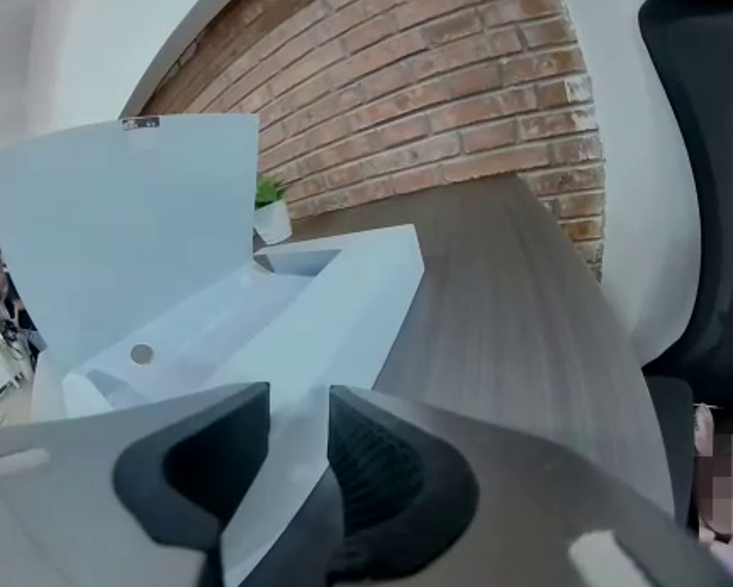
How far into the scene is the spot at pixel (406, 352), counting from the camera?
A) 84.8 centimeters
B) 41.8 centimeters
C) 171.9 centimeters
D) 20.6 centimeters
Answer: D
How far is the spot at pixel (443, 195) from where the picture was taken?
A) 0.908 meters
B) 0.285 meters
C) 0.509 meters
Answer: C
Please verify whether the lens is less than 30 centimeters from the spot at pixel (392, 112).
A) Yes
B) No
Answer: B
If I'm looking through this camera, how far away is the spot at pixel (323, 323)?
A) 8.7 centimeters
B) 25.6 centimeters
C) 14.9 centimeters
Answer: C
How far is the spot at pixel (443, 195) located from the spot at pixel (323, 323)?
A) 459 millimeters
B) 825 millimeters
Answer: A
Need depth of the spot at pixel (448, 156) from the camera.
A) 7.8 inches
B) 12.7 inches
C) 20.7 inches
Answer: C
